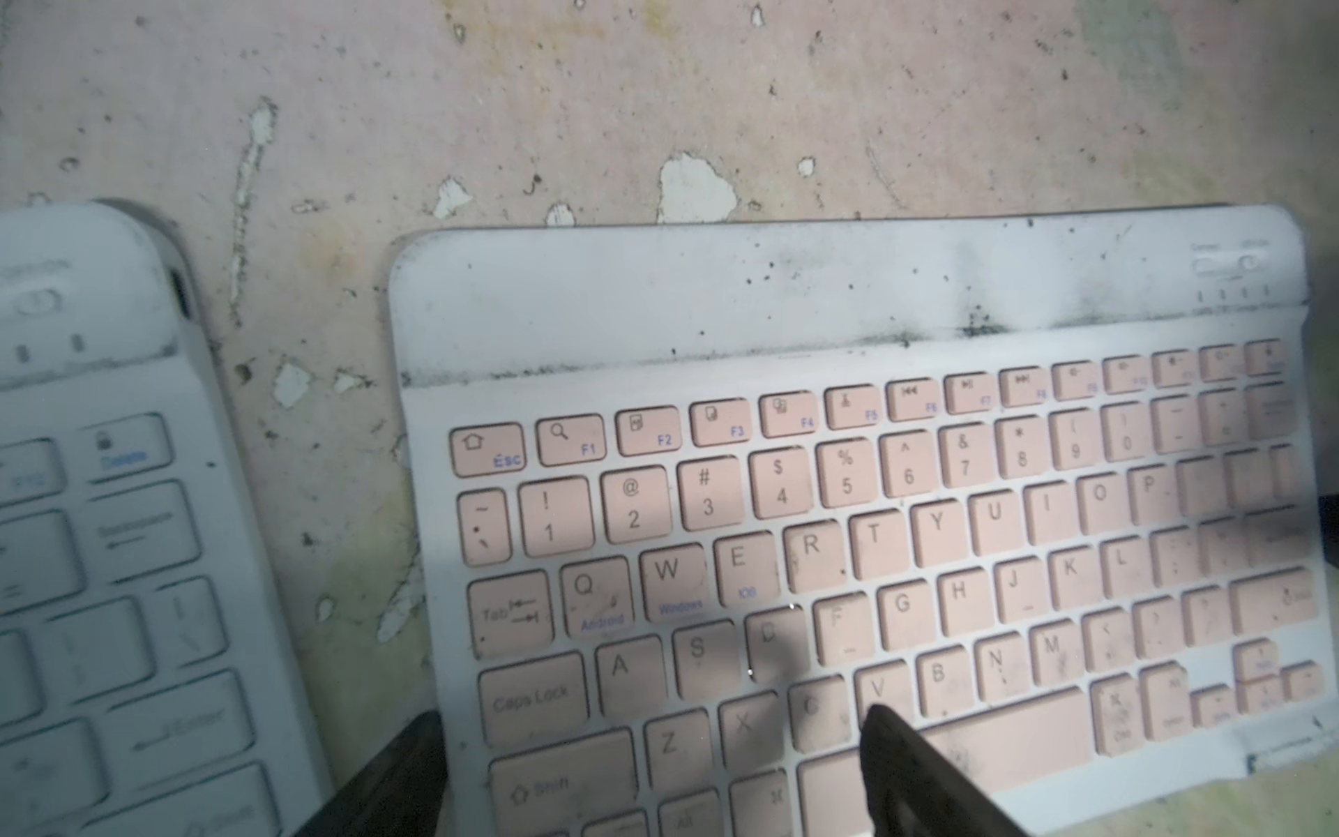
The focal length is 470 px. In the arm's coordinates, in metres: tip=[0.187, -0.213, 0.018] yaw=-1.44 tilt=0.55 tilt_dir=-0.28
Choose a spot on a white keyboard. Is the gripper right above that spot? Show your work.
White keyboard: at (155, 722)
Going straight down, the gripper lands at: (653, 685)
Error right in the image ~ -0.092 m
Error up in the image ~ 0.002 m
Image right, in the arm's axes = (cos(yaw), sin(yaw)) = (cos(-1.44), sin(-1.44)) = (0.130, -0.991)
Image up, in the arm's axes = (-sin(yaw), cos(yaw)) = (0.991, 0.130)
Move = error right * image right + error up * image up = -0.092 * (0.130, -0.991) + 0.002 * (0.991, 0.130) = (-0.010, 0.091) m
Goal = tip + move = (0.187, -0.213) + (-0.010, 0.091) = (0.177, -0.122) m
Distance to move = sqrt((-0.010)**2 + 0.091**2) = 0.092 m
Lined up (within 0.02 m)? 0.092 >= 0.02, so no
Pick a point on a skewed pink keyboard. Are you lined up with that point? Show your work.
Skewed pink keyboard: at (973, 547)
Going straight down, the gripper lands at: (653, 685)
Error right in the image ~ 0.083 m
Error up in the image ~ 0.023 m
Image right, in the arm's axes = (cos(yaw), sin(yaw)) = (cos(-1.44), sin(-1.44)) = (0.130, -0.991)
Image up, in the arm's axes = (-sin(yaw), cos(yaw)) = (0.991, 0.130)
Move = error right * image right + error up * image up = 0.083 * (0.130, -0.991) + 0.023 * (0.991, 0.130) = (0.034, -0.079) m
Goal = tip + move = (0.187, -0.213) + (0.034, -0.079) = (0.221, -0.292) m
Distance to move = sqrt(0.034**2 + (-0.079)**2) = 0.086 m
Lined up (within 0.02 m)? 0.086 >= 0.02, so no
